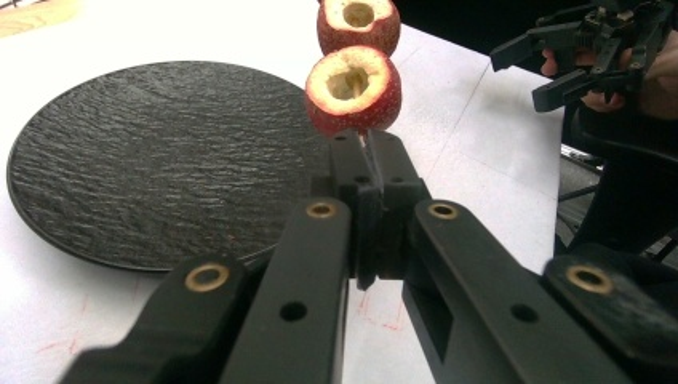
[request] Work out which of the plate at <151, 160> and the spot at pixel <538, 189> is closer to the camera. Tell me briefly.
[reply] It's the plate at <151, 160>.
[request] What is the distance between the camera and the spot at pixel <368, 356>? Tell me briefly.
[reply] Approximately 7.3 inches.
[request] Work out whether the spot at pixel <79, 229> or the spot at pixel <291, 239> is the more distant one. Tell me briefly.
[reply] The spot at pixel <79, 229> is further.
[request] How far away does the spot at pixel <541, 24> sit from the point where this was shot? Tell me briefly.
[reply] Approximately 14.1 inches.
